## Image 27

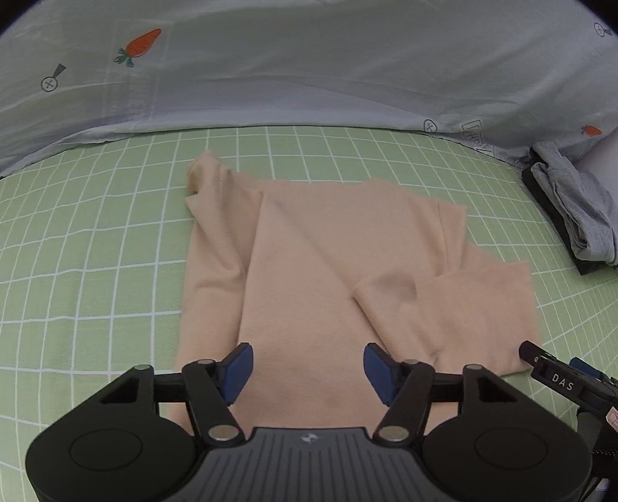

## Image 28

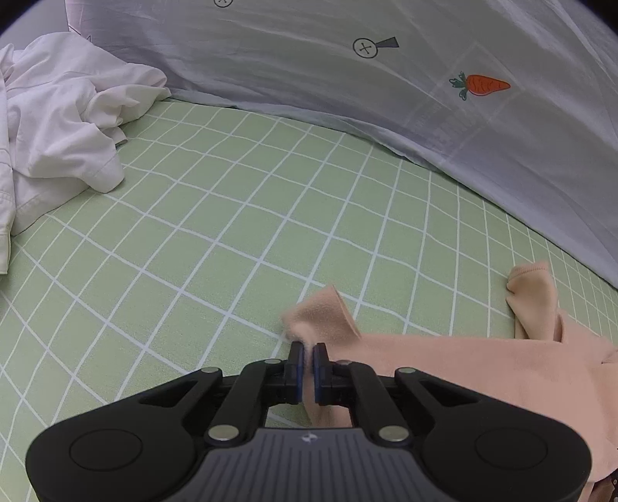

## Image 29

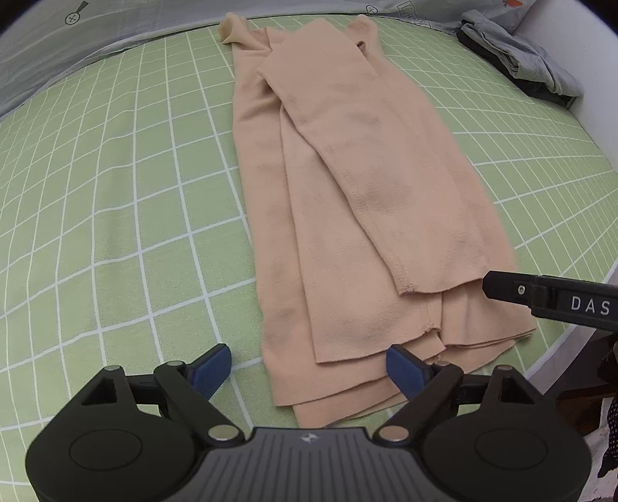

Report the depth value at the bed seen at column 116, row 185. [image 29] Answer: 18.9 centimetres
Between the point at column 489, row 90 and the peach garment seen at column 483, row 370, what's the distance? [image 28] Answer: 30.3 centimetres
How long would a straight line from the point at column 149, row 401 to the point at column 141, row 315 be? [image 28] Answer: 12.1 centimetres
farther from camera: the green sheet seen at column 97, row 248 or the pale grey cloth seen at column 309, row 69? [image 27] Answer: the pale grey cloth
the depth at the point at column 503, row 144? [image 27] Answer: 42.8 centimetres
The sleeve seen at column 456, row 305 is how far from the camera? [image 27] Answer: 25.3 centimetres
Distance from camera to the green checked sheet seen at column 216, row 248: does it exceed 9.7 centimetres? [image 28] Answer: yes
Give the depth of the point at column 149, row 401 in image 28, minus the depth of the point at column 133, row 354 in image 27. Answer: -11.4 centimetres
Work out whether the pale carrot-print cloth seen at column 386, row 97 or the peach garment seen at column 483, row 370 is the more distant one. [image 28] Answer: the pale carrot-print cloth
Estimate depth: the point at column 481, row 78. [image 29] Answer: 34.9 centimetres
